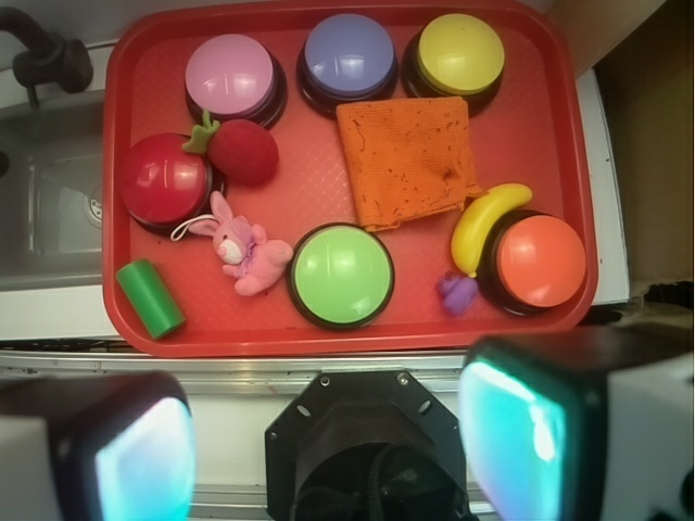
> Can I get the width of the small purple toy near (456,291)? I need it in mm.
28
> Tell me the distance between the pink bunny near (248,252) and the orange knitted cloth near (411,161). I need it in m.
0.152
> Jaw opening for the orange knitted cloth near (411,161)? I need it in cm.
9.9
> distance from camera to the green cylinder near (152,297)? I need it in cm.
28.2
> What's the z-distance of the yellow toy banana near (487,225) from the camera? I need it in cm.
28.1
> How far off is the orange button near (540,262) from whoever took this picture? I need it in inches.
10.7
